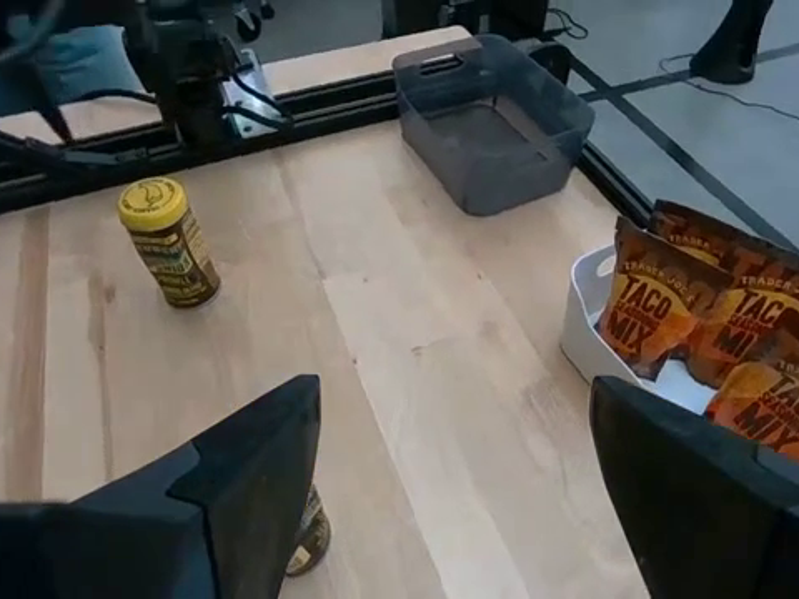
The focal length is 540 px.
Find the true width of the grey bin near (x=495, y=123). 7.1 inches
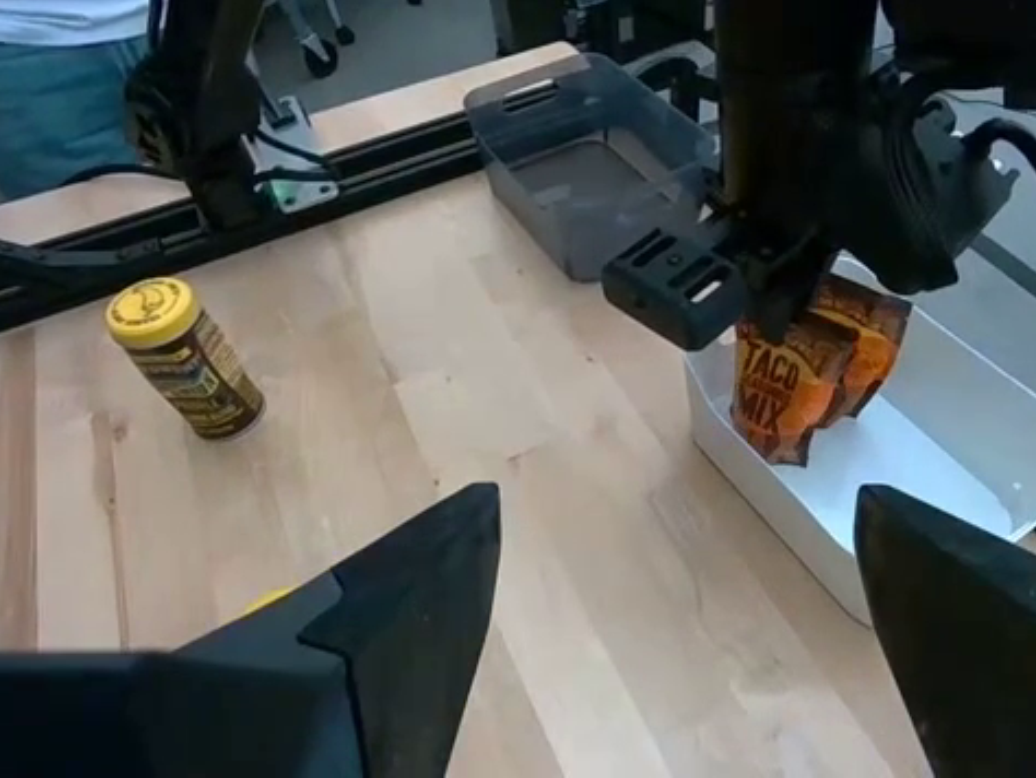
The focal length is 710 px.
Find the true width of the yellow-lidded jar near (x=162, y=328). 1.9 inches
